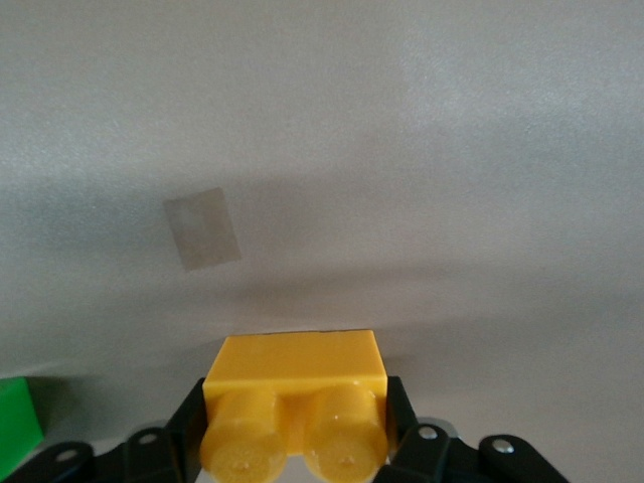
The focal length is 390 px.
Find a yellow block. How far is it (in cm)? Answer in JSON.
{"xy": [292, 392], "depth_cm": 13.5}
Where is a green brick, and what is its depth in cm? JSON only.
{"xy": [21, 433], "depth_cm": 16.4}
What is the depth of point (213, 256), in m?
0.162
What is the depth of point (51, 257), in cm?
15.9
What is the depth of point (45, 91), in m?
0.145
